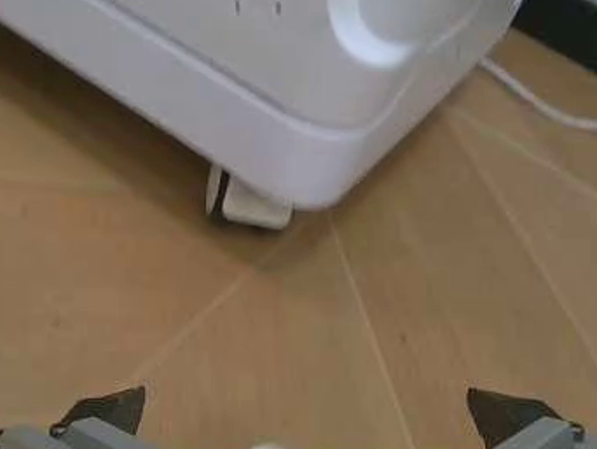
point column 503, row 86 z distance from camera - 61 cm
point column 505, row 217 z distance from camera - 46 cm
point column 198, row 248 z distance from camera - 34 cm
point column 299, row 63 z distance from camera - 26 cm
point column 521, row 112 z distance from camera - 59 cm
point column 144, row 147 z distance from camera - 38 cm
